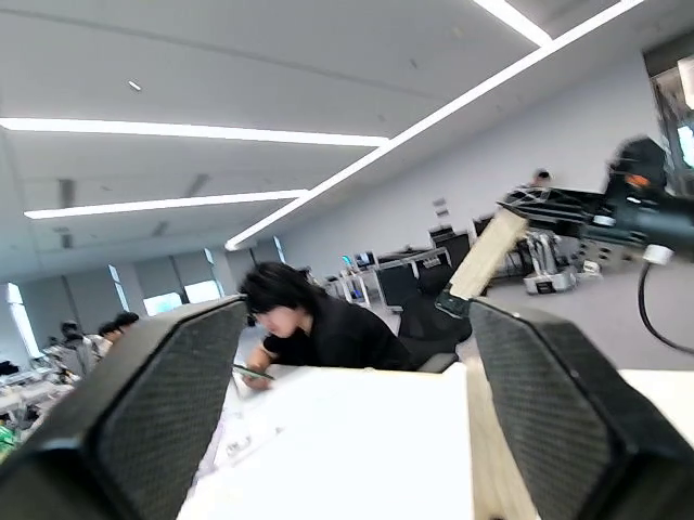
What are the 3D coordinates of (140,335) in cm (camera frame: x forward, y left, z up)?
(6.4, 4.2, -1.0)

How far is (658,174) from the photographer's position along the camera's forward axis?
24.7 centimetres

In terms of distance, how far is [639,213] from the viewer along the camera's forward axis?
0.248 meters

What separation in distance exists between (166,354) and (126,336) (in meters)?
0.011

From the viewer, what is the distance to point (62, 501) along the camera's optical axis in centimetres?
4.4

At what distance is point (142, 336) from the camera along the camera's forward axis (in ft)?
0.210

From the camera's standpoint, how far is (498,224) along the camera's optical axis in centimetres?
33.0

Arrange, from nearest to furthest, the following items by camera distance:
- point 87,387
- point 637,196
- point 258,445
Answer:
point 87,387 → point 637,196 → point 258,445

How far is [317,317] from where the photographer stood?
113.9cm

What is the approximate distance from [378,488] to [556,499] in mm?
485

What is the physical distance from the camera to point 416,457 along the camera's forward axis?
51.3cm

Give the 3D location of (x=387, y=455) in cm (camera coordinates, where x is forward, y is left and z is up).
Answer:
(53.8, -5.5, -28.5)

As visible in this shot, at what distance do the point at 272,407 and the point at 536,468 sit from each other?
900 mm

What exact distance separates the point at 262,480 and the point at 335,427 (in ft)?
0.550

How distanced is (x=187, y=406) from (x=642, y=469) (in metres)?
0.076

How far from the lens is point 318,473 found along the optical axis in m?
0.544

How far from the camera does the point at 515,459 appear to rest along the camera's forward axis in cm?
7.4

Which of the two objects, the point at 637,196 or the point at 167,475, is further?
the point at 637,196

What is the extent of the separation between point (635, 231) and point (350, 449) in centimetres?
52.6

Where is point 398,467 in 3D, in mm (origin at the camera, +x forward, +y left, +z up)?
(503, -68, -284)

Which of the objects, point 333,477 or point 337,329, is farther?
point 337,329

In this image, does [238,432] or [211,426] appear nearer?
[211,426]

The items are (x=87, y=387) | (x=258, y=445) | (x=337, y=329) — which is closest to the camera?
(x=87, y=387)
